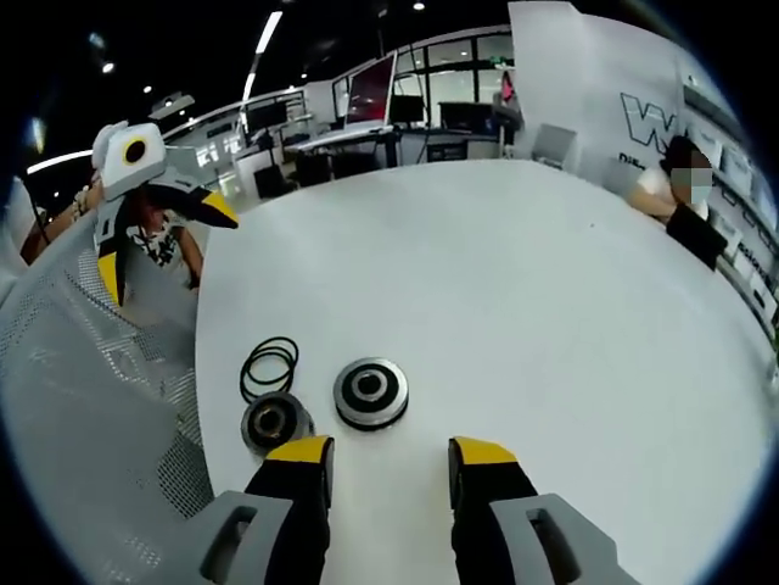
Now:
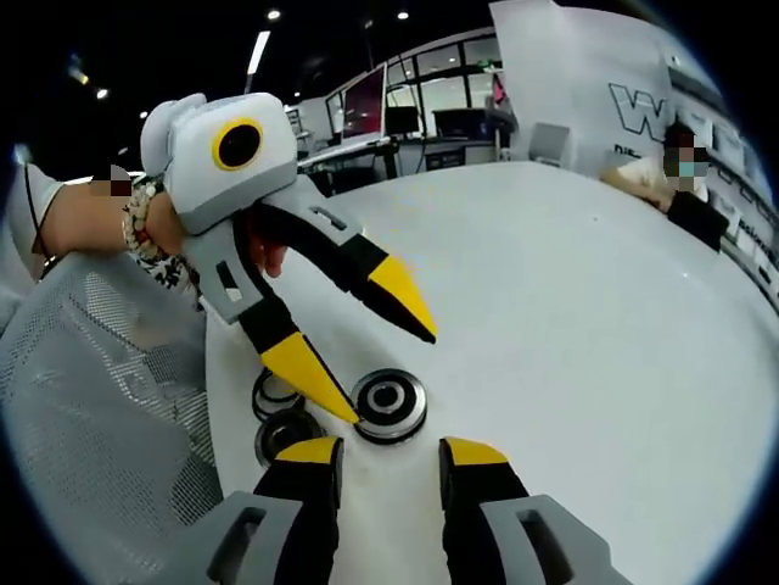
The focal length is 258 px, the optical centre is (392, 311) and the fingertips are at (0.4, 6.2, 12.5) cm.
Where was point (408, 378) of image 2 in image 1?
[391, 367]
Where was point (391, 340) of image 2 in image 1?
[377, 328]
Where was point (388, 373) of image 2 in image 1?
[373, 362]
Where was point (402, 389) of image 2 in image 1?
[385, 378]
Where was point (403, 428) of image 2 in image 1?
[384, 416]
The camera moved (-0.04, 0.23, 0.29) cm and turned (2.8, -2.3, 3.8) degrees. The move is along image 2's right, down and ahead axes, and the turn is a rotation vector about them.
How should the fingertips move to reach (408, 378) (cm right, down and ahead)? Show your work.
In image 1: (391, 367)
Lens distortion: small
Corrected for the turn = (391, 367) rotated by (-2.8, 2.3, -3.8) degrees = (406, 380)
Disparity in x = 406 - 408 = -2 px, too small to triangulate
Depth by eye: about 14.0 cm
Right of the camera = (x - centre x) * depth / focal length = (408 - 392) * 14.0 / 258 = 0.9 cm
Down from the camera = (y - centre y) * depth / focal length = (378 - 311) * 14.0 / 258 = 3.6 cm
From the fingertips = (right, down, depth) - fingertips = (0.9, 3.6, 14.0) - (0.4, 6.2, 12.5) = (0.5, -2.6, 1.5) cm
Between the fingers? no
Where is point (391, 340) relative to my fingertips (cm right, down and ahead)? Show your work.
In image 1: (377, 328)
Lens distortion: small
Corrected for the turn = (377, 328) rotated by (-2.8, 2.3, -3.8) degrees = (389, 341)
Disparity in x = 389 - 391 = -2 px, too small to triangulate
Depth by eye: about 19.0 cm
Right of the camera = (x - centre x) * depth / focal length = (391 - 392) * 19.0 / 258 = -0.1 cm
Down from the camera = (y - centre y) * depth / focal length = (340 - 311) * 19.0 / 258 = 2.1 cm
From the fingertips = (right, down, depth) - fingertips = (-0.1, 2.1, 19.0) - (0.4, 6.2, 12.5) = (-0.5, -4.1, 6.5) cm
Between the fingers? no
